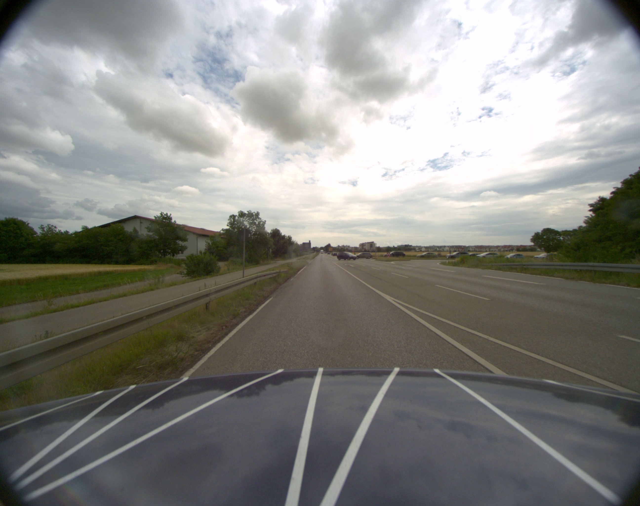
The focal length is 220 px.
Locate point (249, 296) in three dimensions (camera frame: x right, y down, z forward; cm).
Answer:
(-245, 141, 771)

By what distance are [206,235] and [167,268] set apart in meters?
23.7

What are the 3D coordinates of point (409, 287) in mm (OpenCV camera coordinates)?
(3916, 1421, 9932)

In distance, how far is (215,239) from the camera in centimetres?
4992

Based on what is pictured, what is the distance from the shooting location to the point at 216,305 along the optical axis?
6327 mm

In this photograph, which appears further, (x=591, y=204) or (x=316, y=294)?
(x=591, y=204)

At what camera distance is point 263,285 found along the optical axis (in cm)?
1007

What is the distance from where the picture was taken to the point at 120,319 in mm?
6402

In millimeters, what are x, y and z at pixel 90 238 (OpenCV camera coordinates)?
(-37469, -2820, 36462)

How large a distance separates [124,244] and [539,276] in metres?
49.9

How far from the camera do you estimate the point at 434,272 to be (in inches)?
616

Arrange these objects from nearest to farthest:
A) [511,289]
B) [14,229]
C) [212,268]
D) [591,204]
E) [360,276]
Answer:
[511,289]
[360,276]
[212,268]
[591,204]
[14,229]

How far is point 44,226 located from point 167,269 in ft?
203

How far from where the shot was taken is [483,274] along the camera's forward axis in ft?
45.3

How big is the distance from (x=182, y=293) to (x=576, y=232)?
38.0 meters

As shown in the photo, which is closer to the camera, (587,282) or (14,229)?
(587,282)

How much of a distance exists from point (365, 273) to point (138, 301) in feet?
42.9

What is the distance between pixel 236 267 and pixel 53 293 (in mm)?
13509

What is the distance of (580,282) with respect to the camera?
32.7ft

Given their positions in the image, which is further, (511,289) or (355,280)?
(355,280)

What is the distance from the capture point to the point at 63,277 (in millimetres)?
18554

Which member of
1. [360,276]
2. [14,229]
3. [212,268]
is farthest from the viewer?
[14,229]

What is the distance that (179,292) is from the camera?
37.2 feet
